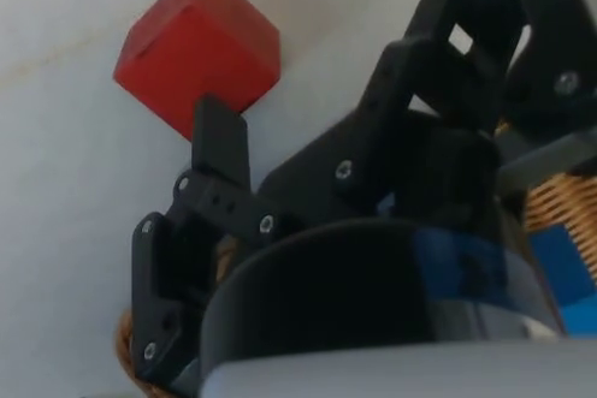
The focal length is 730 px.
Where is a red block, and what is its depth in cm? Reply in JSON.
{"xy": [199, 49], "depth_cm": 28.4}
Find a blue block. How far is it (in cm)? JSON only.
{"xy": [563, 268], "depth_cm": 33.6}
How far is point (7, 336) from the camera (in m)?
0.45
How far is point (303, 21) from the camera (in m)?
0.33
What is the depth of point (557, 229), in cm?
35.4
